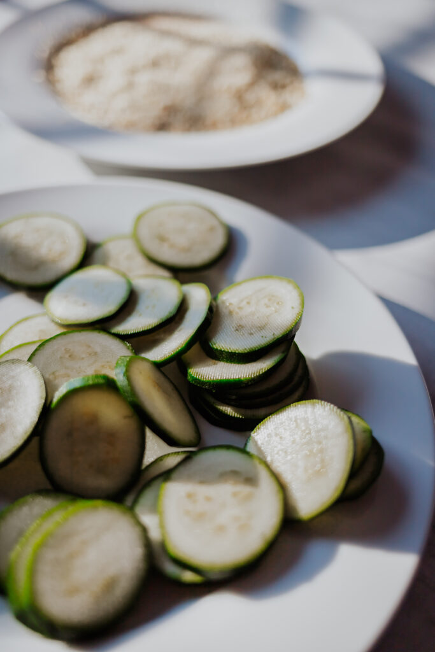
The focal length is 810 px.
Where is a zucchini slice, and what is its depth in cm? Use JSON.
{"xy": [85, 570], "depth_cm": 26.4}
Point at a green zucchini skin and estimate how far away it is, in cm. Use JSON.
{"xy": [140, 407], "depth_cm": 29.6}
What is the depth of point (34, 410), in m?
0.300
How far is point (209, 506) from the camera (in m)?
0.282
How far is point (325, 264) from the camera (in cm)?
38.2
